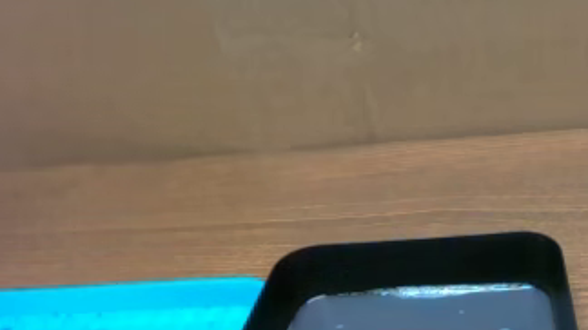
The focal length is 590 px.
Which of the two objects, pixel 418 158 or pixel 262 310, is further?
pixel 418 158

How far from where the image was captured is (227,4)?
0.640 m

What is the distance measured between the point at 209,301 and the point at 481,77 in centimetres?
34.8

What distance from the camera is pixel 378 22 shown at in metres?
0.596

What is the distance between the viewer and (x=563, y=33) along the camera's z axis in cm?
54.0

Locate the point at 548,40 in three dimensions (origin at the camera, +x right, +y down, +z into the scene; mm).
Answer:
(251, -123, 547)

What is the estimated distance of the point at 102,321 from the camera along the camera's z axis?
0.468 meters

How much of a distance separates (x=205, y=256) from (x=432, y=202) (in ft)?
0.658

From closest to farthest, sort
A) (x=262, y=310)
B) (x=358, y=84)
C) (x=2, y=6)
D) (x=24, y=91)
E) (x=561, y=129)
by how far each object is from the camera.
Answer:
(x=262, y=310) < (x=561, y=129) < (x=358, y=84) < (x=2, y=6) < (x=24, y=91)

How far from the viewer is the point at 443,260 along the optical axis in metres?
0.384

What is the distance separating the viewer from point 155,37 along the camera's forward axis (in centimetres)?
69.0

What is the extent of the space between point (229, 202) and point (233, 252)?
0.100 m

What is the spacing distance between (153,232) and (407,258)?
0.284 metres

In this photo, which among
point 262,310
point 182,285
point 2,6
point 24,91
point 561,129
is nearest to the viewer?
point 262,310

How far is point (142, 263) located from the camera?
541mm

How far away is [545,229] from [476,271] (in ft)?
0.296

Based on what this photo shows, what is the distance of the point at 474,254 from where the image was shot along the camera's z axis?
37.6cm

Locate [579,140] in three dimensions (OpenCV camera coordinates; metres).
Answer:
(0.283, -0.024, 0.547)

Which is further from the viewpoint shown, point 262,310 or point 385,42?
point 385,42

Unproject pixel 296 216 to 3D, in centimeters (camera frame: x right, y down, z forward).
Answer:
(0.5, 4.7, 54.8)

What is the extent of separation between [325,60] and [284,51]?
1.82 inches

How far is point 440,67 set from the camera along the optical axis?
0.598 meters

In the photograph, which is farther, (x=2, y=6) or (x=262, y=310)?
(x=2, y=6)
